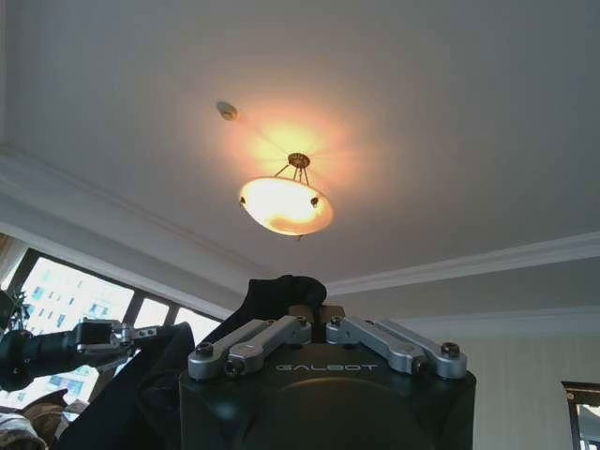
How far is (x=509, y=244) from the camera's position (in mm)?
2606

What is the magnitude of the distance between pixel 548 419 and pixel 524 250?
1.43m

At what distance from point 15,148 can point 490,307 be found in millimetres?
4317

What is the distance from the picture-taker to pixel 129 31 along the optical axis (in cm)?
168.2

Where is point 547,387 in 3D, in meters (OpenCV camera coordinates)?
(2.055, 1.309, 2.970)

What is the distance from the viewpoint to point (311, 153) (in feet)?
7.17

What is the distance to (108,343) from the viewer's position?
16.75 inches

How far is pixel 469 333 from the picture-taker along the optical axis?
367.5 centimetres

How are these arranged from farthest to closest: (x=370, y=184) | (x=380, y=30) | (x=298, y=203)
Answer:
1. (x=370, y=184)
2. (x=298, y=203)
3. (x=380, y=30)

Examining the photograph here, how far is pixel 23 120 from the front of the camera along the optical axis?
252.5 cm

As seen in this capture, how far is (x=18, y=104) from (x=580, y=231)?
3701mm

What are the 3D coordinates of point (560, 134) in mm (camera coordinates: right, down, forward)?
(1221, -431, 1683)

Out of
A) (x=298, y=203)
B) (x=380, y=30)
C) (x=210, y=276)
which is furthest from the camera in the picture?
(x=210, y=276)

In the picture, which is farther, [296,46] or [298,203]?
[298,203]

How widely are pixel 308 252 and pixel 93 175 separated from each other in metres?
1.98

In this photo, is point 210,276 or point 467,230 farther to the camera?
point 210,276

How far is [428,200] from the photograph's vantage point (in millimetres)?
2341

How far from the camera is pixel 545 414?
290.8 cm

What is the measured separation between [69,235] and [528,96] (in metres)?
4.05

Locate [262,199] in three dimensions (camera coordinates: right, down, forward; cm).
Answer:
(-18.6, -15.5, 200.4)

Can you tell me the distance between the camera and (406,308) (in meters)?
3.96

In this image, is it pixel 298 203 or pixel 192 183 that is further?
pixel 192 183

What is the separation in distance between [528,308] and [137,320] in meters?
4.53
